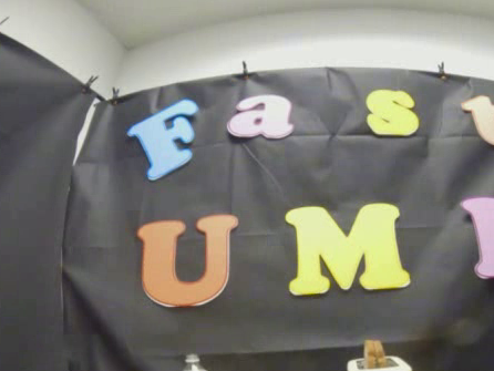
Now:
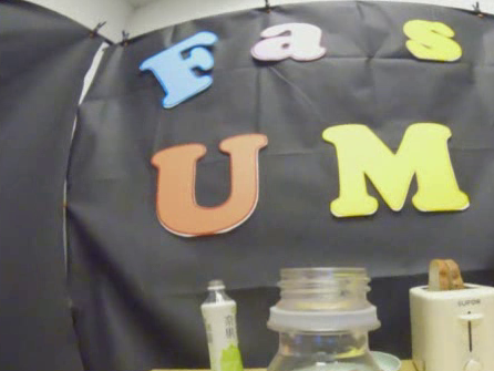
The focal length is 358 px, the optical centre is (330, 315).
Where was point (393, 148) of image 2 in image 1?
[346, 230]
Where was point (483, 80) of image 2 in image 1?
[436, 153]
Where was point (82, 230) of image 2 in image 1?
[77, 293]
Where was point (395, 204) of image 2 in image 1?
[345, 283]
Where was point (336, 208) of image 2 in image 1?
[293, 288]
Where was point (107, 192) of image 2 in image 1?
[99, 259]
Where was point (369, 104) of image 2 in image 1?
[328, 185]
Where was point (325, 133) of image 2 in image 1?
[287, 215]
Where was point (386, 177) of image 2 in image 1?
[337, 259]
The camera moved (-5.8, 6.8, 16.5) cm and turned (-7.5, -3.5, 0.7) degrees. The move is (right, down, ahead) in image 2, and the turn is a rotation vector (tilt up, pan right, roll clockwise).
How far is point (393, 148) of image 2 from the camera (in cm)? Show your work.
In image 1: (346, 230)
Lens distortion: too large to triangulate
Depth by eye ~ 79.4 cm
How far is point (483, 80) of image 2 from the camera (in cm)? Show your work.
In image 1: (436, 153)
Lens distortion: too large to triangulate
Depth by eye ~ 77.0 cm
